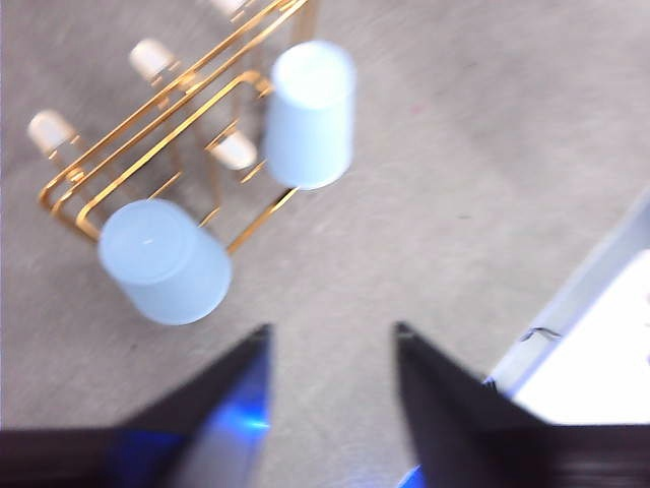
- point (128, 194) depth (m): 0.453
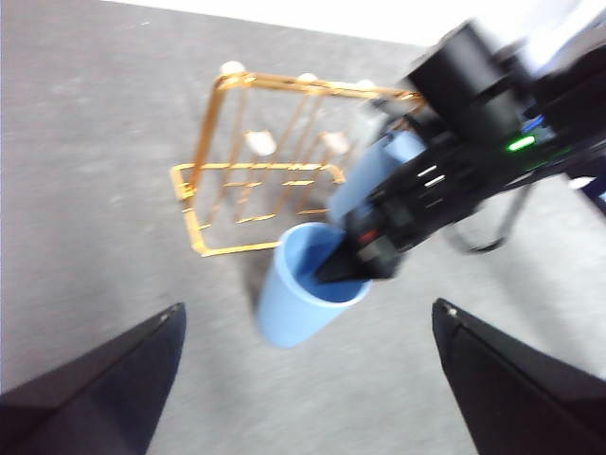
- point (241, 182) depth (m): 0.529
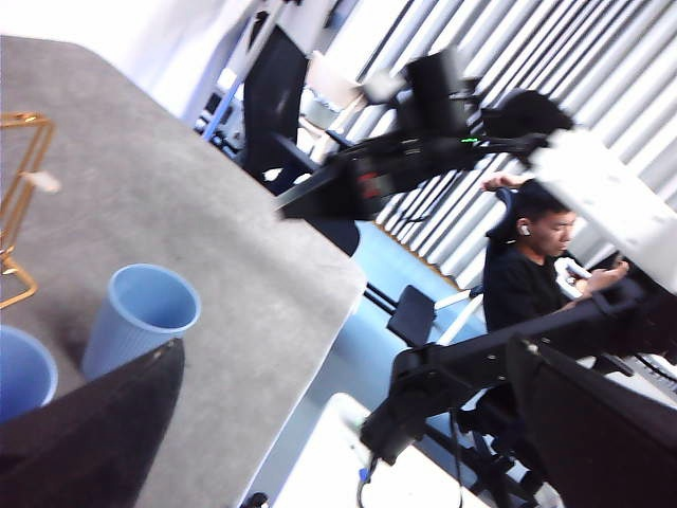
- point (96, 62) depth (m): 0.981
